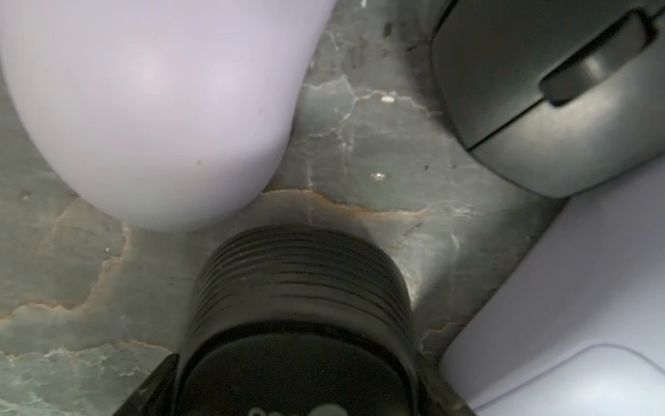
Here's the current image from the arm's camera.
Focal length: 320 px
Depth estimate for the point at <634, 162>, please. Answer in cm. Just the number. 7.5
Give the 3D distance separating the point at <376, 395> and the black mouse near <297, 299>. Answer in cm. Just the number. 2.5
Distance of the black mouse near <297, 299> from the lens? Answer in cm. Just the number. 6.5
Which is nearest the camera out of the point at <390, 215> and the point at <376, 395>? point at <376, 395>
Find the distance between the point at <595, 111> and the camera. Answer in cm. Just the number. 6.8
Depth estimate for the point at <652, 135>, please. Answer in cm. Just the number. 7.2
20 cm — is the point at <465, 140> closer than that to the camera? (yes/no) yes
